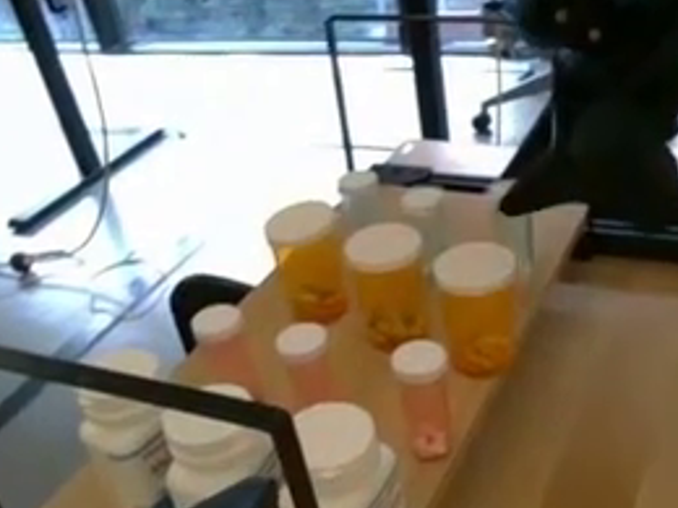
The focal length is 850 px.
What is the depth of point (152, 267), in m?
2.453
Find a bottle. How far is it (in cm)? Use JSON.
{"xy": [353, 478], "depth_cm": 33.7}
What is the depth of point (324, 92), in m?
3.380
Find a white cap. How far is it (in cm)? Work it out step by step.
Position in the image: (382, 248)
Edges: (345, 248), (421, 248)
Size in pixels = 421 − 345 = 76 px
Actual size ≈ 4.4 cm
Distance = focal length × actual size / size in pixels = 850 × 4.4 / 76 = 49.2 cm
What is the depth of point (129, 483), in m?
0.401
